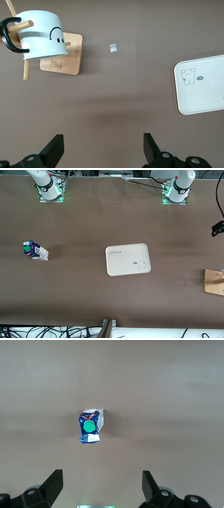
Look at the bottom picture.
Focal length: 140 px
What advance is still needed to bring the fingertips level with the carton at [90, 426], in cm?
22.2 cm

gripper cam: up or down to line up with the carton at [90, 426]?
up

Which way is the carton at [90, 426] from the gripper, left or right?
left

